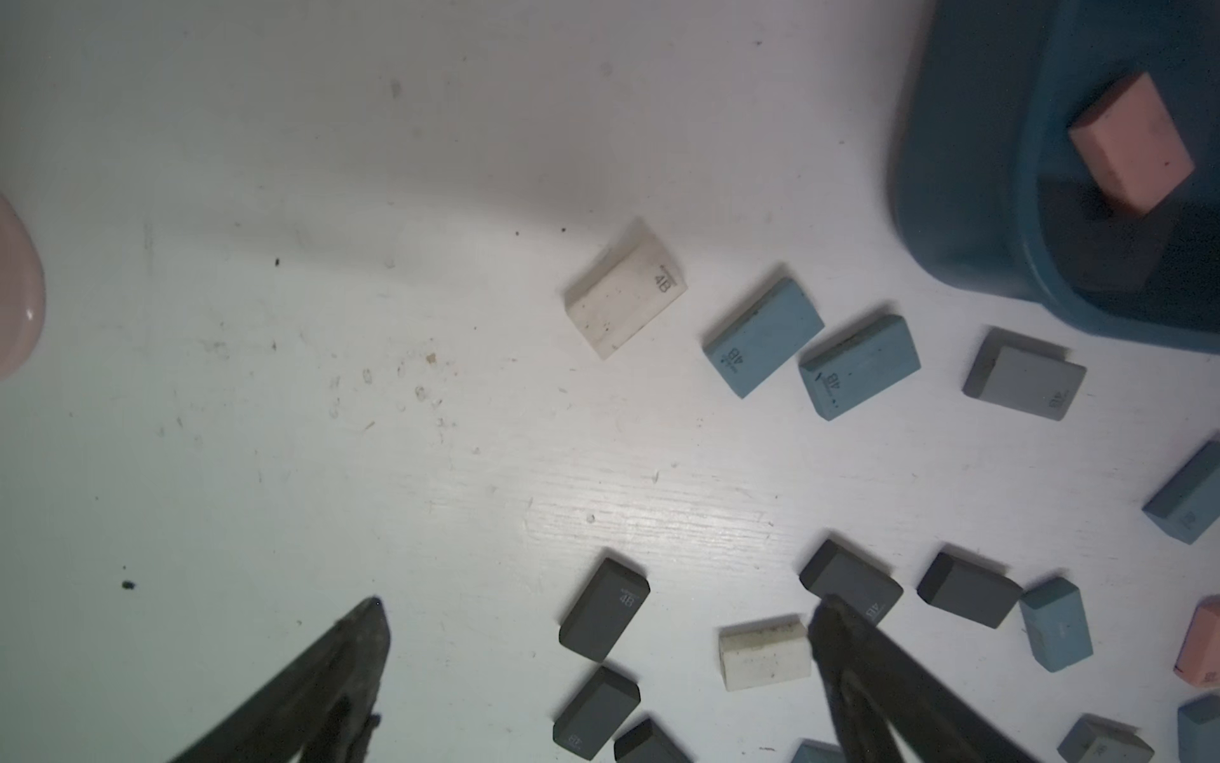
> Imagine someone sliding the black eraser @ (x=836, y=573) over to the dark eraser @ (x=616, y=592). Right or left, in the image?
left
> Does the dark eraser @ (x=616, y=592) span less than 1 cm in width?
nope
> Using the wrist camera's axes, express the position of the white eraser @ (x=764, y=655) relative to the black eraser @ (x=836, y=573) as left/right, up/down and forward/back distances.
3.1 cm left, 4.2 cm down and 0.9 cm forward
